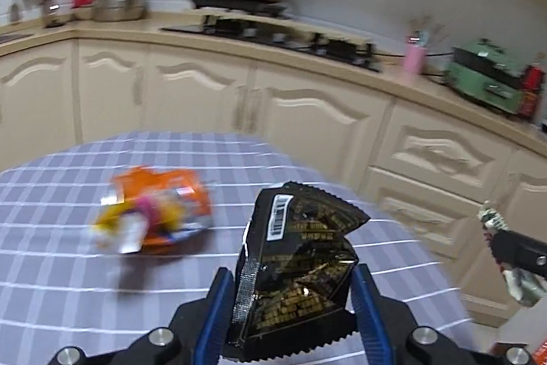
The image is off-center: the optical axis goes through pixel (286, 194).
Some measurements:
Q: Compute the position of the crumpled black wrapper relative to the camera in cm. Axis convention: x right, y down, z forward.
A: 0.2, 2.8, 11.9
